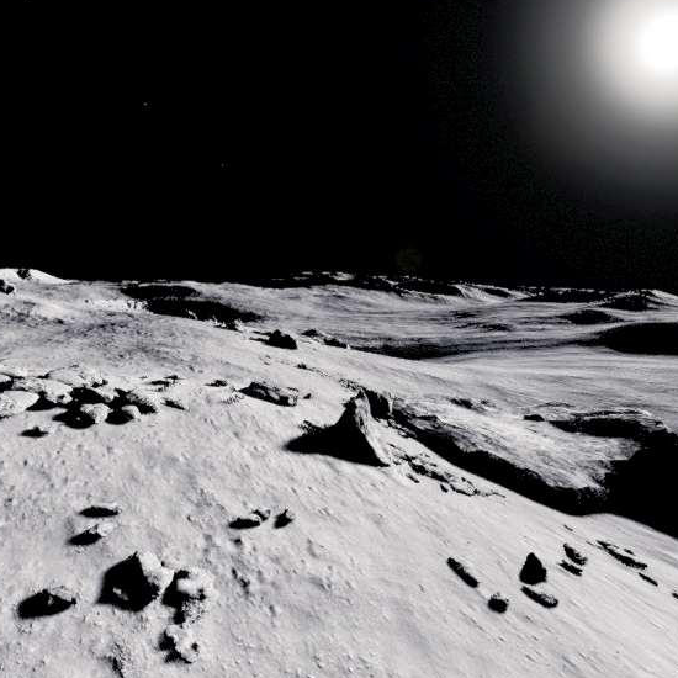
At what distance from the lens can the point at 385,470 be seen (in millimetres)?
19707

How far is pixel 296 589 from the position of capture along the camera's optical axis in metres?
10.2

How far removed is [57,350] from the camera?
36959 millimetres

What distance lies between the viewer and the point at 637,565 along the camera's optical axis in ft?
61.3

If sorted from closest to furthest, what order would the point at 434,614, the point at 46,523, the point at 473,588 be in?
the point at 46,523, the point at 434,614, the point at 473,588

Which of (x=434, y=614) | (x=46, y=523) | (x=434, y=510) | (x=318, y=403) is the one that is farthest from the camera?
(x=318, y=403)

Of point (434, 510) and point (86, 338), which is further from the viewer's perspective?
point (86, 338)

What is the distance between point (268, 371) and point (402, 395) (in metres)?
18.4

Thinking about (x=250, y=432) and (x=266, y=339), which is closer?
(x=250, y=432)

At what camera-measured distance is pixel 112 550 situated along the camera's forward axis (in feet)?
31.7

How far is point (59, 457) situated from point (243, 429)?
747 centimetres

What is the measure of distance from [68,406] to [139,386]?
5606 millimetres

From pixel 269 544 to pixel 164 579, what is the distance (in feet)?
10.5

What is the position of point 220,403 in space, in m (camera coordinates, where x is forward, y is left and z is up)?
(20.52, 6.12, -3.34)

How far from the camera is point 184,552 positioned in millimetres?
10226

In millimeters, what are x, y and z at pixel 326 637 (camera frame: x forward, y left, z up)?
(9109, 285, -6629)

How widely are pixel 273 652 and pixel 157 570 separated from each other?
10.1 feet

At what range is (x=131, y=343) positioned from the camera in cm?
4444

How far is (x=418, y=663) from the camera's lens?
9122mm

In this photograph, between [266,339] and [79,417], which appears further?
[266,339]

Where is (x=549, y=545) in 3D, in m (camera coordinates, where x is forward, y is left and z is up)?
(17.58, -9.11, -8.95)

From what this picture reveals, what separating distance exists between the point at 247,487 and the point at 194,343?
37.7 m

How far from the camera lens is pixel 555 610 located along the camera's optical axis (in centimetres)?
1249
